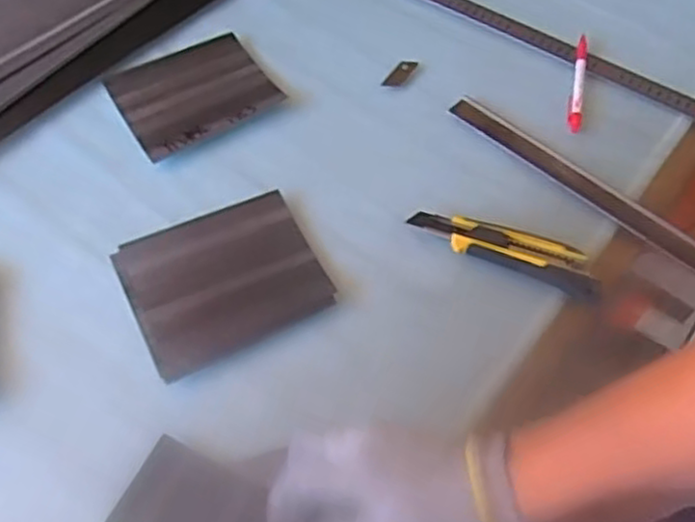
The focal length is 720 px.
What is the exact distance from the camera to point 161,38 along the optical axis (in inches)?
29.44

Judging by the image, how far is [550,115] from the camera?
2.289 feet

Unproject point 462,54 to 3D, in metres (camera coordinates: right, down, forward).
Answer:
(0.120, -0.216, 0.751)

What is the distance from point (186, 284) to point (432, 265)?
0.669 ft

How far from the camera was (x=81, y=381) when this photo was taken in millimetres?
541

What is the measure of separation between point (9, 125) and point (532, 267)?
1.665ft

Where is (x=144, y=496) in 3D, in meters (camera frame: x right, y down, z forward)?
(-0.137, 0.159, 0.481)

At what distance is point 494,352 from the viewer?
0.58 meters

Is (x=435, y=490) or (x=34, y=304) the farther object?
(x=34, y=304)

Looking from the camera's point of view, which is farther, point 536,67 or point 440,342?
point 536,67

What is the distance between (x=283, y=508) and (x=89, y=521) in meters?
0.16

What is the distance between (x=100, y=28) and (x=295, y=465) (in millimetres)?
537

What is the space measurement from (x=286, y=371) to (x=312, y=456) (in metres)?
0.14

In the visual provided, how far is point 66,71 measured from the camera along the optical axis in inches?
28.33

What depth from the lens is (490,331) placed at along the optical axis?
0.58 meters

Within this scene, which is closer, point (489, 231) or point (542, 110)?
point (489, 231)

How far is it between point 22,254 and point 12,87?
7.79 inches

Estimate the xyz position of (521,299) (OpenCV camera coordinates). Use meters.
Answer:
(0.142, 0.032, 0.589)

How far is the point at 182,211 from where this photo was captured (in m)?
0.64

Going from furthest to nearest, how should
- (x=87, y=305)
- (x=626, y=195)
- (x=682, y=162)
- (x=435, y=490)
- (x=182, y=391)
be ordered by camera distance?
(x=682, y=162) → (x=626, y=195) → (x=87, y=305) → (x=182, y=391) → (x=435, y=490)

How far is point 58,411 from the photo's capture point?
1.731 feet

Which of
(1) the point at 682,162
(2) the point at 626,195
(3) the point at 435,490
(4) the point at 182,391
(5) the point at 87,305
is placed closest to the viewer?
(3) the point at 435,490

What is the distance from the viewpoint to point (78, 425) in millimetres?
523
